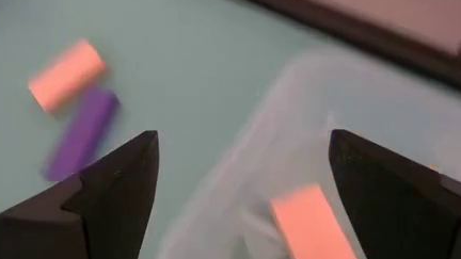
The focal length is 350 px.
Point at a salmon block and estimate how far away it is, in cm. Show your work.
Position in the image: (315, 232)
Edge pixels: (289, 250), (340, 226)
Size in the image = √((340 − 289)² + (250 − 226)²) = 56 px
Actual size ≈ 2.9 cm
Distance from the camera = focal length × actual size / size in the image = 350 × 2.9 / 56 = 18.1 cm
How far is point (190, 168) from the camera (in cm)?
23.8
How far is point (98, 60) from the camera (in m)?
0.280
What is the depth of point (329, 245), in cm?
17.3
